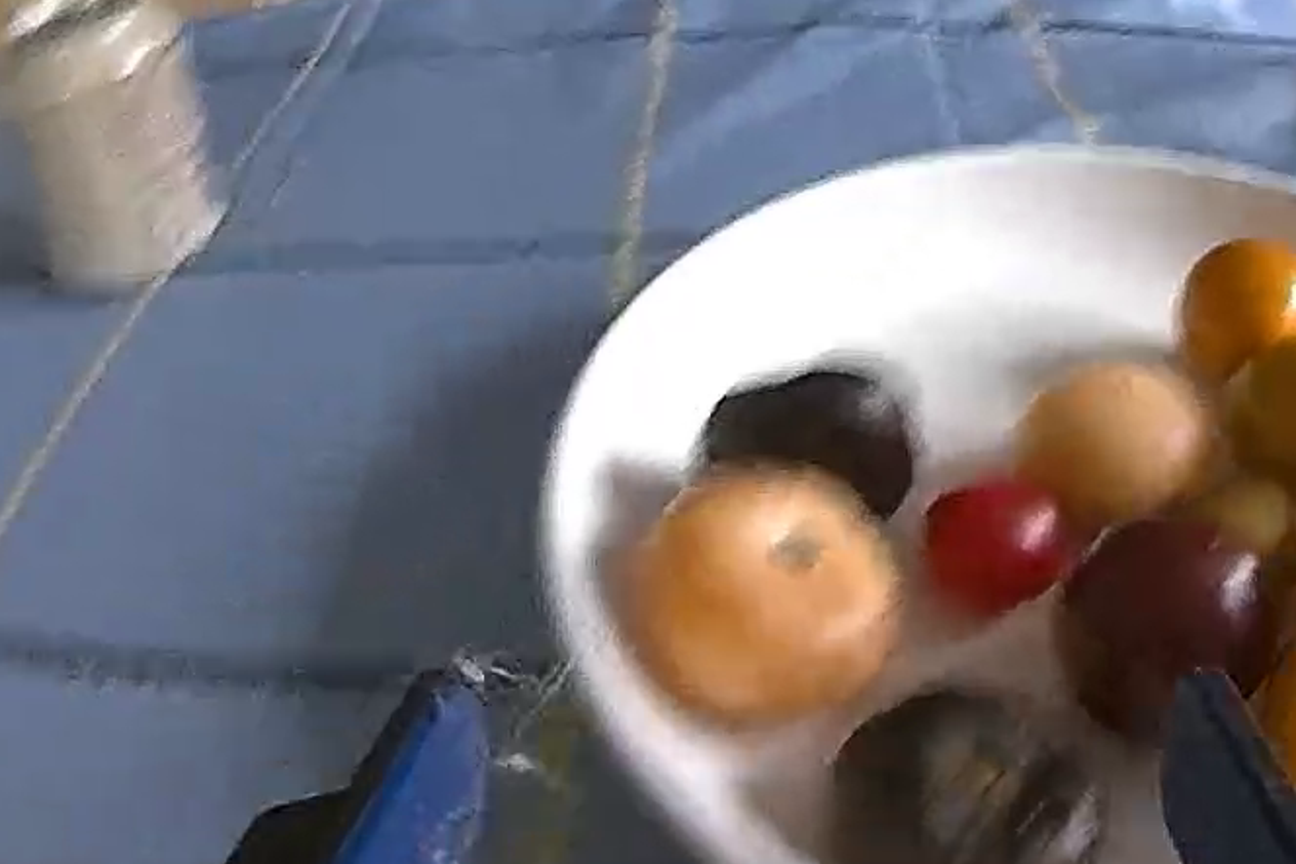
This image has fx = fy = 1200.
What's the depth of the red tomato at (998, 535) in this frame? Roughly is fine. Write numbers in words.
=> Twenty-three centimetres.
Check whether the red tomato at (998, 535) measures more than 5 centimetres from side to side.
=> No.
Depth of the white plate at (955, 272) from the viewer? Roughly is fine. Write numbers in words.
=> Thirty-two centimetres.
